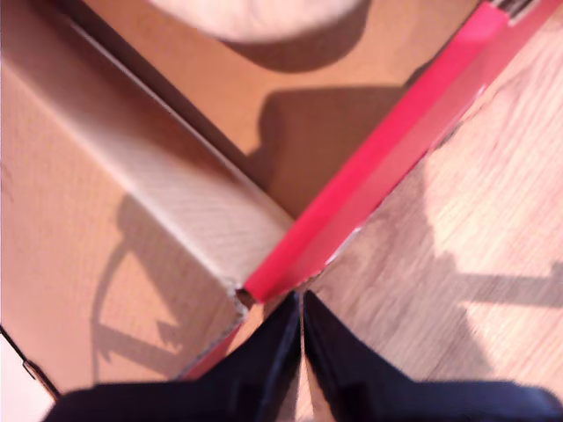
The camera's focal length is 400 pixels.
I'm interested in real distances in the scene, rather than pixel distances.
As the crow flies, pixel (177, 172) to pixel (224, 77) is 11 centimetres.
In this image, the depth of pixel (224, 77) is roughly 22 centimetres.
The estimated depth of pixel (177, 172) from the camera is 13 centimetres.
The camera is separated from pixel (257, 91) by 22 centimetres.
The actual distance between pixel (257, 91) and pixel (12, 246) is close to 14 centimetres.
Of pixel (185, 118) and pixel (12, 246), the one farther from the camera is pixel (185, 118).
